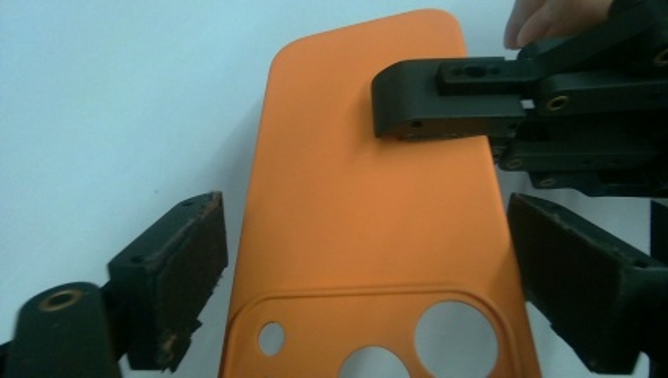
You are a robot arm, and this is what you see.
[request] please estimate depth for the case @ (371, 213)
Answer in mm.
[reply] Approximately 98mm.
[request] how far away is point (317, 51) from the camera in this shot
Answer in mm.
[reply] Approximately 136mm.
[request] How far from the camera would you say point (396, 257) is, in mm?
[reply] Around 90mm.
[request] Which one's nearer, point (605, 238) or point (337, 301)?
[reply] Closer: point (605, 238)
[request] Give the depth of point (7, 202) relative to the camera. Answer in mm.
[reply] Looks like 166mm.
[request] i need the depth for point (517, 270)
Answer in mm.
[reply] I'd estimate 74mm.
